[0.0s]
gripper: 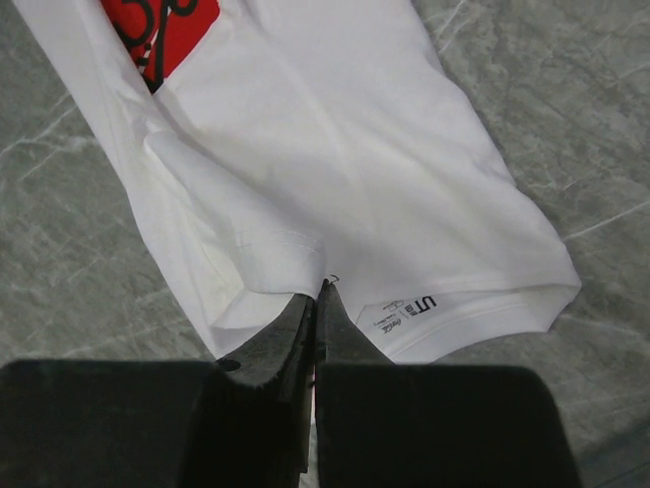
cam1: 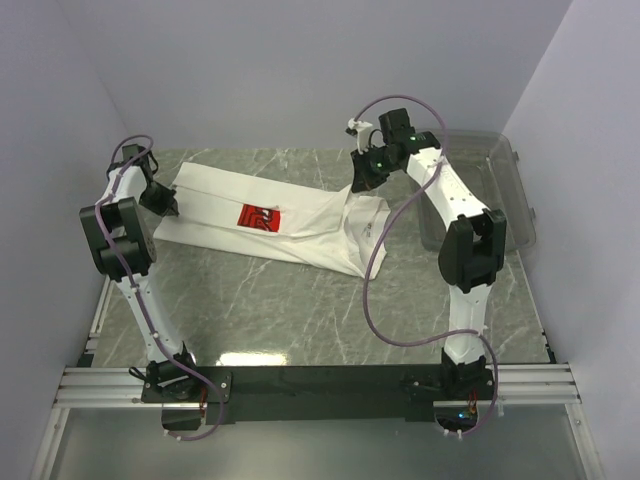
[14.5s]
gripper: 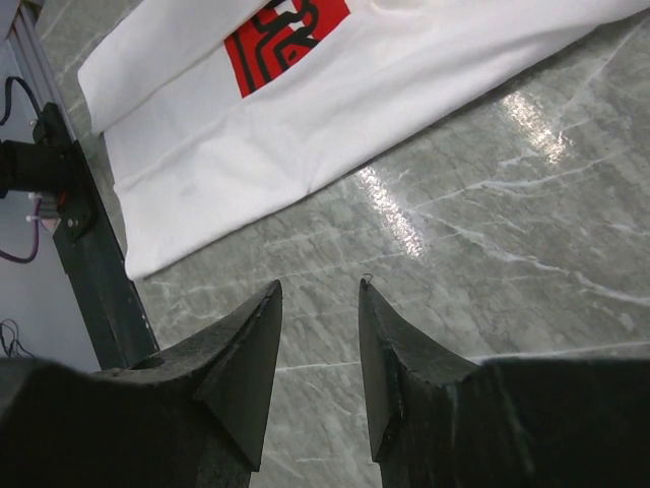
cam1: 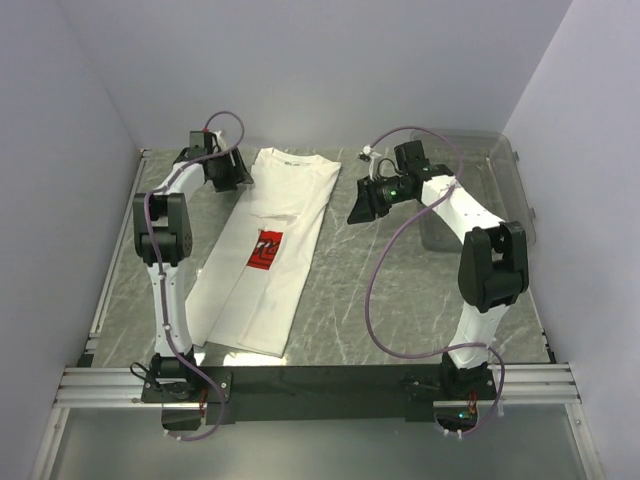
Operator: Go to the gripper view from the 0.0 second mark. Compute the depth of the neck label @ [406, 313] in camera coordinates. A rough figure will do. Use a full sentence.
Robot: From the lens, the neck label @ [406, 313] is about 29 centimeters away.
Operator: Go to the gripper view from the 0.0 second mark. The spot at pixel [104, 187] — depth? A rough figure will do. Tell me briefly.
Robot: The depth of the spot at pixel [104, 187] is 35 centimeters.
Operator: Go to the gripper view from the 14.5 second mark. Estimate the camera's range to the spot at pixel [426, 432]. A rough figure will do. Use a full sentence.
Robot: From the lens, the spot at pixel [426, 432] is about 5 centimeters away.
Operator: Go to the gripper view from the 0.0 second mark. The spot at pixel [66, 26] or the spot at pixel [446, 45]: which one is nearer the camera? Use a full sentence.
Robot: The spot at pixel [66, 26] and the spot at pixel [446, 45] differ in depth, and the closer of them is the spot at pixel [446, 45].
